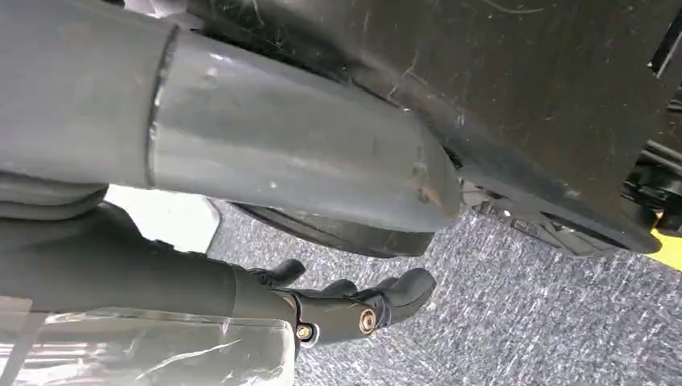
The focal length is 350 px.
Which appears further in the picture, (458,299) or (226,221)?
(226,221)

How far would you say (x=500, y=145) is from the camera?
0.102m

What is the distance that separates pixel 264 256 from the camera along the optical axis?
1035mm

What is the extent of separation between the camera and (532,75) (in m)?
0.098

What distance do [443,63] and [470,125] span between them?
19mm

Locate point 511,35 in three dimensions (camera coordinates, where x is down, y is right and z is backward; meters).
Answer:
(-0.043, 0.046, -0.092)

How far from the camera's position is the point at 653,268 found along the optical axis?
0.492 meters

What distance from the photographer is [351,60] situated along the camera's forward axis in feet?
0.268

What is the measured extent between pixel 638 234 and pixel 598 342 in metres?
0.490

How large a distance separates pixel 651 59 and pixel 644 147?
0.042 m

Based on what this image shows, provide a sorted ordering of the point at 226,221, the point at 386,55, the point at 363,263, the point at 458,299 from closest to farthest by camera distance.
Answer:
the point at 386,55, the point at 458,299, the point at 363,263, the point at 226,221

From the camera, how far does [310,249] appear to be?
36.42 inches

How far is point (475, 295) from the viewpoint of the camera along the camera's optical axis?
645 millimetres

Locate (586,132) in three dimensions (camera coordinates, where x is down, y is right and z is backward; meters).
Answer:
(-0.021, 0.082, -0.115)

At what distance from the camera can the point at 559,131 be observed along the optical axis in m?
0.109

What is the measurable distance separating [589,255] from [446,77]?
58.8cm

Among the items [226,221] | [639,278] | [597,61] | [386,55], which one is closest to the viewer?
[386,55]

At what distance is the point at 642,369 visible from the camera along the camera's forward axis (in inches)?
19.03

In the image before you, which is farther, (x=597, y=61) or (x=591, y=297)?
(x=591, y=297)

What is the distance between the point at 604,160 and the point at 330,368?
831 mm

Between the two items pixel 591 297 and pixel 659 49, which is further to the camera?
pixel 591 297

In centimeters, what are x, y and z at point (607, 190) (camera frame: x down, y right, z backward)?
(-0.2, 10.0, -13.0)

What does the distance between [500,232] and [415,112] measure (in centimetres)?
61.2
